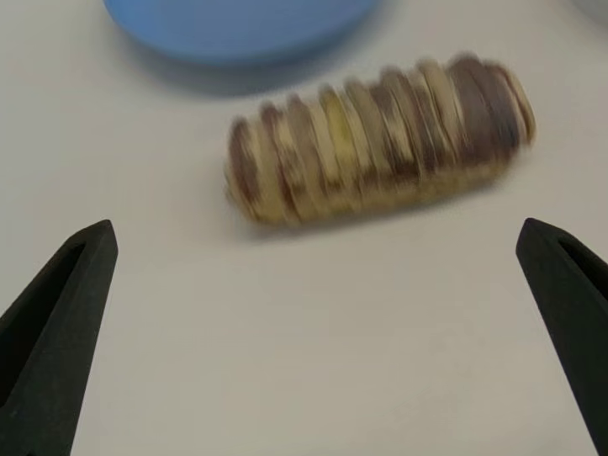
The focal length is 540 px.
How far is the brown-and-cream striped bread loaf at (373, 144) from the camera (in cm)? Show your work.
Physical size ≈ 14.8 cm
Opposite edges: (225, 177), (532, 109)
Size in pixels = √((532 − 225)² + (177 − 109)²) = 314 px
Distance = focal length × physical size / size in pixels = 540 × 14.8 / 314 = 25.5 cm
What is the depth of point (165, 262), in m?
0.280
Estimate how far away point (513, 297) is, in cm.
24.4
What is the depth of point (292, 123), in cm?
25.9
